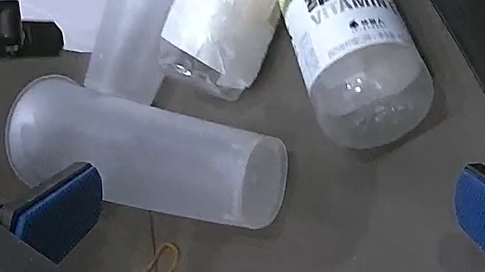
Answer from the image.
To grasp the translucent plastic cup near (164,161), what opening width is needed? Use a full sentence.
Edge to edge, the translucent plastic cup near (164,161) spans 5.9cm.
